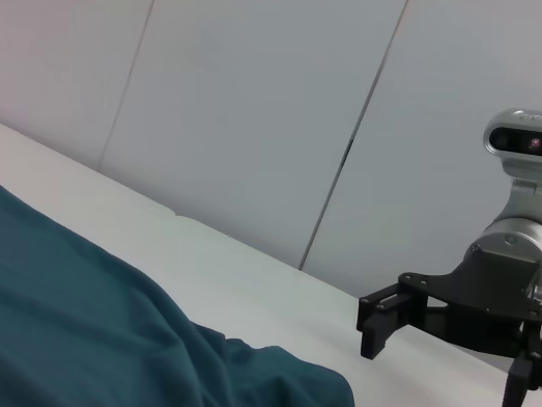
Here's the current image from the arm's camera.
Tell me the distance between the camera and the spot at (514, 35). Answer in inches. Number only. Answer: 31.9
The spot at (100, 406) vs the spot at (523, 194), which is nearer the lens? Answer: spot at (100, 406)
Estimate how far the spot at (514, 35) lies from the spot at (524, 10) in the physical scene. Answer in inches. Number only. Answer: 1.3
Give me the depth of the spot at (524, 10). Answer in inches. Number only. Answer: 31.7
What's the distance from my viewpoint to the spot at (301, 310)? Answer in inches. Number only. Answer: 28.5
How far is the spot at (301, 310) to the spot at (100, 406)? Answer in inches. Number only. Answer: 13.9
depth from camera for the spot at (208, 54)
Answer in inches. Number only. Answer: 37.4
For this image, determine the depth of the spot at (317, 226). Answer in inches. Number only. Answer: 35.8
